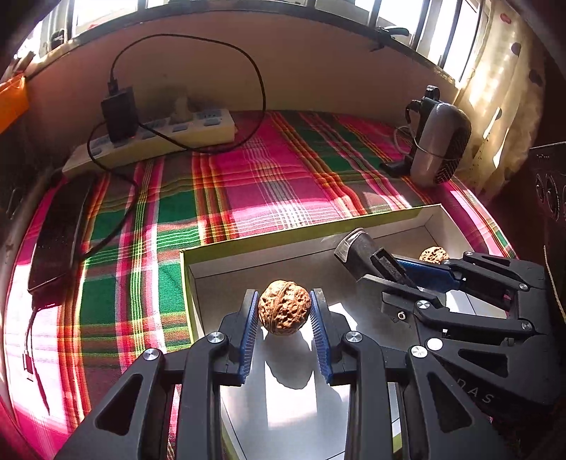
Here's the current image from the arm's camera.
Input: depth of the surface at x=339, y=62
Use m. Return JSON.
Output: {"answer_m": 0.304}
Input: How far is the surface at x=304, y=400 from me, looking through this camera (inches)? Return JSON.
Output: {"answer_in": 4.1}
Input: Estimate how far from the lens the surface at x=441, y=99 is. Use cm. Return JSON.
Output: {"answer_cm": 41.7}
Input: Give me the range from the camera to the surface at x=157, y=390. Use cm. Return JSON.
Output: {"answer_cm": 5.0}
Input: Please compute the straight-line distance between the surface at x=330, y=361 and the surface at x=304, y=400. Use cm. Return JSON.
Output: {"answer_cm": 6.0}
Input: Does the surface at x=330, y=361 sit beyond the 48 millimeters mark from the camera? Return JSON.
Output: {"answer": true}
